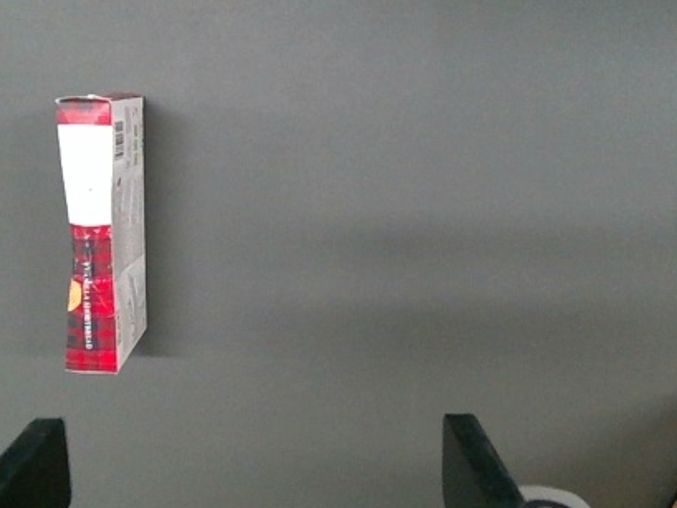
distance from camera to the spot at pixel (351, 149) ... 53.4 cm
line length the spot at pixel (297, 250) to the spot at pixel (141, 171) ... 14.6 cm
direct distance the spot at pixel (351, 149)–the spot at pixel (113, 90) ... 20.3 cm
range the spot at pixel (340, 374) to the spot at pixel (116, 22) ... 35.5 cm
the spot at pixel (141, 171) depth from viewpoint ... 51.3 cm
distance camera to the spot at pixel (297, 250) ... 55.4 cm
